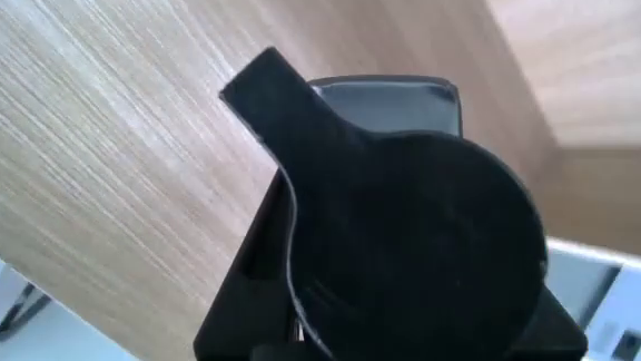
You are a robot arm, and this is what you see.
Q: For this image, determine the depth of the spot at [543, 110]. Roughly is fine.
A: 15 inches
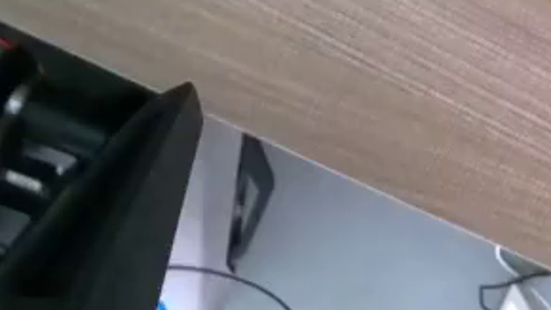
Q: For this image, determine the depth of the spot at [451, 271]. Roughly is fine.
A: 46 inches
